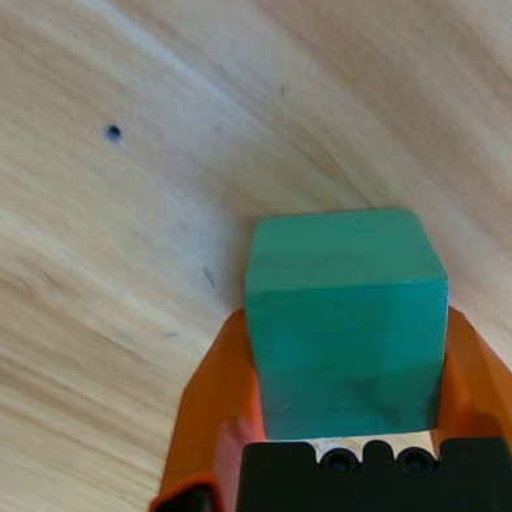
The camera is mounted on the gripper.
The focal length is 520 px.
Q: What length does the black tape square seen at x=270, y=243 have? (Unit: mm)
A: Can't see any black tape square
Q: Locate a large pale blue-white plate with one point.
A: No large pale blue-white plate in view
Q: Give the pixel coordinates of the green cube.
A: x=345, y=319
